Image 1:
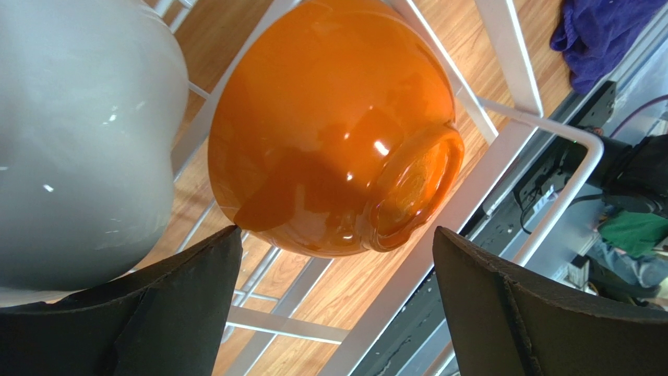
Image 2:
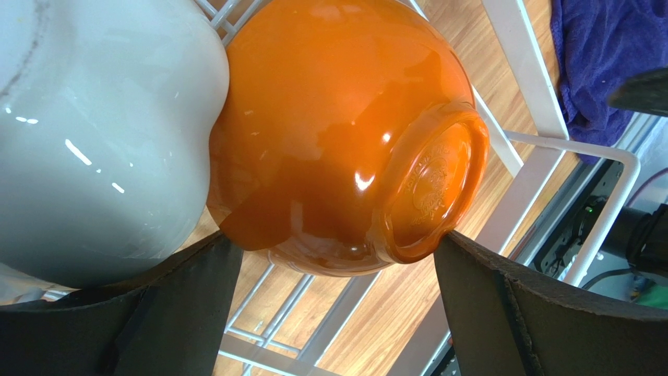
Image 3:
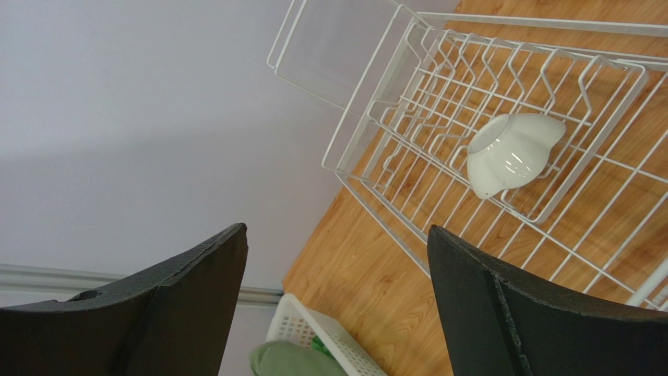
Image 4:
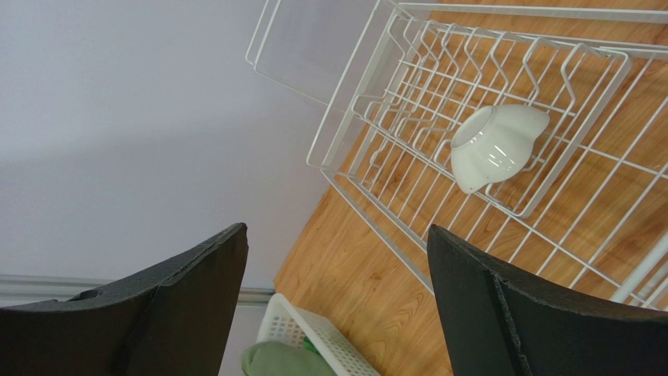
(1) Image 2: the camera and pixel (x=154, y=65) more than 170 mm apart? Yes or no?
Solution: no
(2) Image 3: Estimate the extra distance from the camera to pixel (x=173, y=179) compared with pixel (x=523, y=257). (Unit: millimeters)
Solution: 212 mm
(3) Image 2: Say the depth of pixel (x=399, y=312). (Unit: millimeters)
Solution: 308 mm
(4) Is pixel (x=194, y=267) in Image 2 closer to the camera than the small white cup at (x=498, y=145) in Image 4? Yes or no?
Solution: yes
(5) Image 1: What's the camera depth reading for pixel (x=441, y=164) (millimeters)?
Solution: 135 mm
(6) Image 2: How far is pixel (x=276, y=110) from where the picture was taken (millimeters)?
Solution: 93 mm
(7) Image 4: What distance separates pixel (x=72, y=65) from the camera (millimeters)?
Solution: 444 mm
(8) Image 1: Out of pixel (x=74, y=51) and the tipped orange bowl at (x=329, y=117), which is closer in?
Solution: pixel (x=74, y=51)
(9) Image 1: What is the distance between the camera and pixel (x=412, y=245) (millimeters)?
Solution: 360 mm
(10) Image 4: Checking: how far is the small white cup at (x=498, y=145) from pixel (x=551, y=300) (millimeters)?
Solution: 252 mm
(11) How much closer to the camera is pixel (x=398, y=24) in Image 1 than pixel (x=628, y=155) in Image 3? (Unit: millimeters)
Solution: 204 mm
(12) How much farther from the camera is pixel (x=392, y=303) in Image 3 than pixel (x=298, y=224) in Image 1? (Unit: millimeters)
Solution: 409 mm
